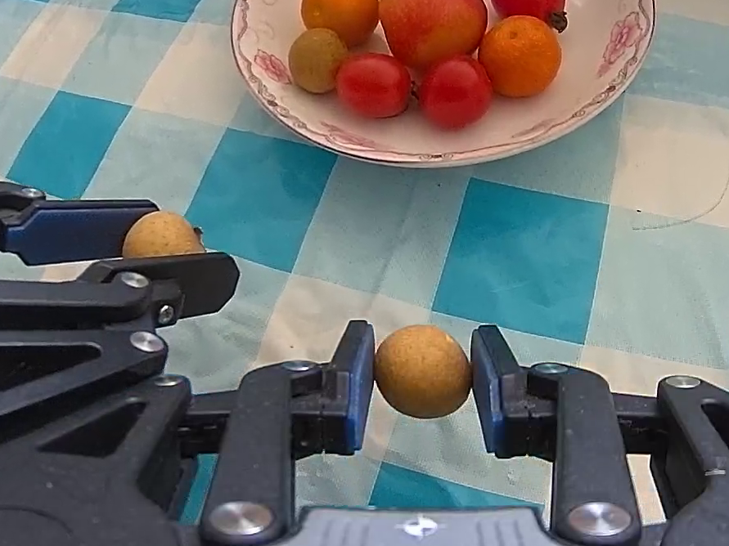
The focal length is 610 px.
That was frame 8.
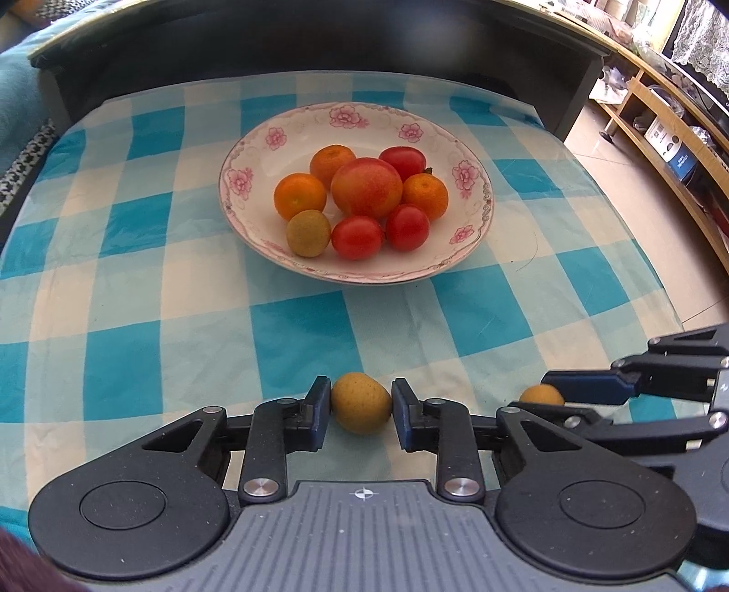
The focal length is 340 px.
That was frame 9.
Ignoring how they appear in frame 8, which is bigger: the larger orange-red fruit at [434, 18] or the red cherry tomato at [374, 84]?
the larger orange-red fruit
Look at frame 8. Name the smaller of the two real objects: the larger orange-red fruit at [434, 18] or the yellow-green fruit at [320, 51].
the yellow-green fruit
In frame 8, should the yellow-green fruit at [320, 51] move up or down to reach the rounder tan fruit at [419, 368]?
down
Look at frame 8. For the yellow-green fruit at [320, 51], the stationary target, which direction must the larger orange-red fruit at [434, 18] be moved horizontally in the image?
left
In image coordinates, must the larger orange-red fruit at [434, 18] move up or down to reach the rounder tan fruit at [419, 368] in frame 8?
down
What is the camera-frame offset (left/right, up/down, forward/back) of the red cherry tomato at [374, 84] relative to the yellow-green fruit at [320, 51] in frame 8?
right 2.3 cm, down 1.5 cm, back 0.6 cm
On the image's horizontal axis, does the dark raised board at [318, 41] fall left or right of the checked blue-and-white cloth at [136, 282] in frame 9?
right
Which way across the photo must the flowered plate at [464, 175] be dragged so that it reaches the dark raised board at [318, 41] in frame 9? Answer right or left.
left
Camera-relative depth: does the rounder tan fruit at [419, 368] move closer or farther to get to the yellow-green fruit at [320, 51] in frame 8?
farther
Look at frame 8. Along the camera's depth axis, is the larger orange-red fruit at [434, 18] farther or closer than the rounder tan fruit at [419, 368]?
farther
